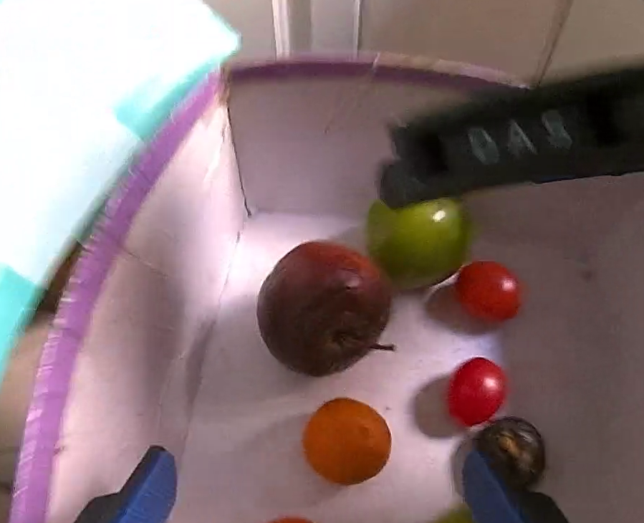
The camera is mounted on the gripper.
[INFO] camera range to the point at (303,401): 217 mm
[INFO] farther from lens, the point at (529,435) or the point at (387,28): the point at (387,28)
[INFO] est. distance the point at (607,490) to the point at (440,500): 102 mm
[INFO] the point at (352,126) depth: 229 mm
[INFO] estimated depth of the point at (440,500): 187 mm
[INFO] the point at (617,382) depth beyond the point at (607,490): 30 mm
